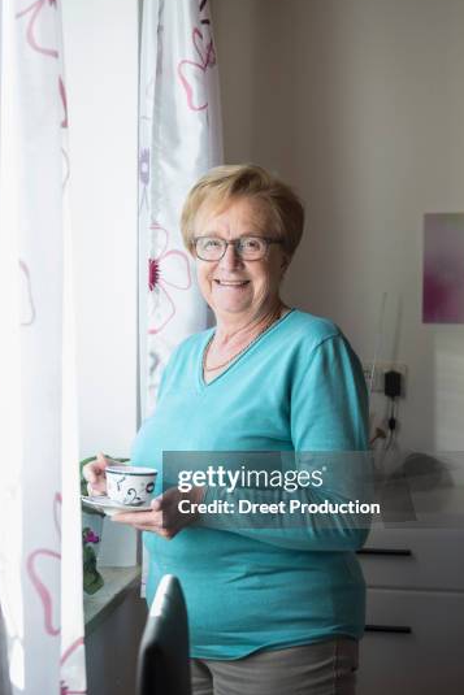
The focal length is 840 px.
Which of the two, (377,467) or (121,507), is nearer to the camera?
(121,507)

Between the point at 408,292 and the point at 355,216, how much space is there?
0.26 m

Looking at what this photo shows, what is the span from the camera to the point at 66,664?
104 cm

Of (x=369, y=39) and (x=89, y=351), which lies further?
(x=369, y=39)

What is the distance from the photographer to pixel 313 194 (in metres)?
2.36

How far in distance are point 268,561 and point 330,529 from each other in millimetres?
102

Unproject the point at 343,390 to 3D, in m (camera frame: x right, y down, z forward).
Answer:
(0.14, 0.05, 1.03)

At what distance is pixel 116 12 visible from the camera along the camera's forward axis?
5.65 ft

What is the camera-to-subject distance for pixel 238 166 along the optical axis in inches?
47.4

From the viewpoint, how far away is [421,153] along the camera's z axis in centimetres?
232

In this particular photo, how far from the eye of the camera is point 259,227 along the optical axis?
3.96ft

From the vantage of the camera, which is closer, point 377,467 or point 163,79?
point 163,79

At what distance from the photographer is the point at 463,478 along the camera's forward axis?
88.8 inches

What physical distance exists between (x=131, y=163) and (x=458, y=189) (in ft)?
3.27

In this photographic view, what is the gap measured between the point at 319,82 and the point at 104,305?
3.35 ft

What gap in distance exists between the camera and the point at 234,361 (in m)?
1.15

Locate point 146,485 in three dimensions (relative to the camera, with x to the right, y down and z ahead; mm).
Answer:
(-110, 176, 1071)

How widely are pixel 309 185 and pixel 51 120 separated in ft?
4.80

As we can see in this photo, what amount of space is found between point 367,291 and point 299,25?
77 cm

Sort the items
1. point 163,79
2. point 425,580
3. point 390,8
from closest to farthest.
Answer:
point 163,79, point 425,580, point 390,8

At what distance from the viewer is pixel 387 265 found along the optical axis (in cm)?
234

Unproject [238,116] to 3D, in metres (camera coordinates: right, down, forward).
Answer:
(0.02, -0.65, 2.36)

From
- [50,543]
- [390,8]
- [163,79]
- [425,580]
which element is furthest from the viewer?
[390,8]
